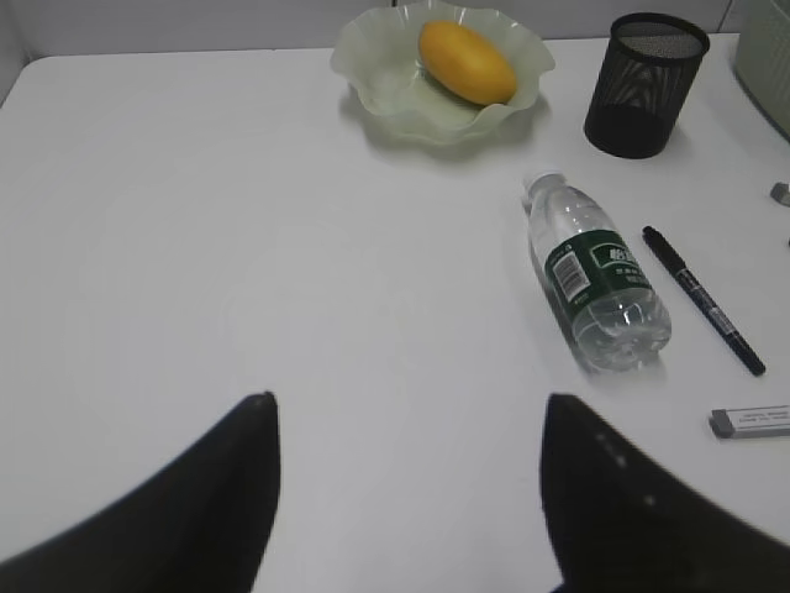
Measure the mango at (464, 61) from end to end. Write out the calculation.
Physical size ≈ 11.4 cm
Endpoints: (421, 33), (513, 94)
Size in pixels = √((513 − 421)² + (94 − 33)²) = 110 px
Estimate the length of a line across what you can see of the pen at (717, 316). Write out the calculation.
Physical size ≈ 13.9 cm
Endpoints: (644, 227), (762, 372)
Size in pixels = √((762 − 644)² + (372 − 227)²) = 187 px
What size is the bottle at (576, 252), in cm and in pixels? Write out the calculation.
Physical size ≈ 16.5 cm
Endpoints: (532, 178), (642, 361)
Size in pixels = √((642 − 532)² + (361 − 178)²) = 214 px
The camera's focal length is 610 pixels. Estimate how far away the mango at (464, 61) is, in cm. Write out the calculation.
Depth = focal length × physical size ÷ size in pixels = 610 × 11.4 ÷ 110 = 63.2 cm
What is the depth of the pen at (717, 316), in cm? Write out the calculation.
Depth = focal length × physical size ÷ size in pixels = 610 × 13.9 ÷ 187 = 45.3 cm
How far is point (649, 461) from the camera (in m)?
0.092
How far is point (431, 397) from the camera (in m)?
0.396
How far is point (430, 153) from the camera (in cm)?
56.5
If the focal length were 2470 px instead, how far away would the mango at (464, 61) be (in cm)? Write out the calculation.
Depth = focal length × physical size ÷ size in pixels = 2470 × 11.4 ÷ 110 = 256.0 cm
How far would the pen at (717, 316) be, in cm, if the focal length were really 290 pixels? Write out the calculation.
Depth = focal length × physical size ÷ size in pixels = 290 × 13.9 ÷ 187 = 21.6 cm
